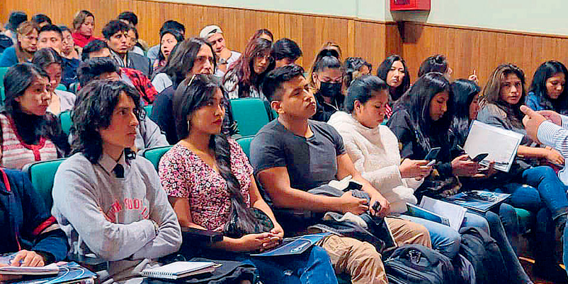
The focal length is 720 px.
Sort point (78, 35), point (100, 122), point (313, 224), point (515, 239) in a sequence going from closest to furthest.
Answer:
1. point (100, 122)
2. point (313, 224)
3. point (515, 239)
4. point (78, 35)

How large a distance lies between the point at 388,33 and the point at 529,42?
5.00ft

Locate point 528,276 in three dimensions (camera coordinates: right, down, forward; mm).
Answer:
(1241, 682, 3643)

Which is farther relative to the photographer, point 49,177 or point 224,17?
point 224,17

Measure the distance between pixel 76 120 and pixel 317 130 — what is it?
119cm

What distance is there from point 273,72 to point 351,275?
98 cm

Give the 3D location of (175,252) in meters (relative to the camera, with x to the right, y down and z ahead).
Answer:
(-0.39, 0.40, 2.58)

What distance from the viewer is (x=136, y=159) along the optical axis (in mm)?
2562

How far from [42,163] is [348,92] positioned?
1576 millimetres

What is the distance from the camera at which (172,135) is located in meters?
3.55

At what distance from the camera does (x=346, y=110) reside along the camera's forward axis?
142 inches

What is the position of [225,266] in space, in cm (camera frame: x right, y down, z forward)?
(-20, 43, 251)

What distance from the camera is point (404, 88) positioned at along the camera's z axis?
5406mm

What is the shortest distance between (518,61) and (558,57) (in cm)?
44

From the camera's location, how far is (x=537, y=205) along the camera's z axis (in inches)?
158

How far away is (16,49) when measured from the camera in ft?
20.0

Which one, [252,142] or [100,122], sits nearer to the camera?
[100,122]

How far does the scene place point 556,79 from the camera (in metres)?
4.90

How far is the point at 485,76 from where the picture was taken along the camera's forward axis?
6699 millimetres

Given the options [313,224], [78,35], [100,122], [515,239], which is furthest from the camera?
[78,35]

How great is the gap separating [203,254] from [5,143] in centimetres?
110

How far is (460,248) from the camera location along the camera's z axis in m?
3.31

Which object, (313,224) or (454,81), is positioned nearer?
(313,224)
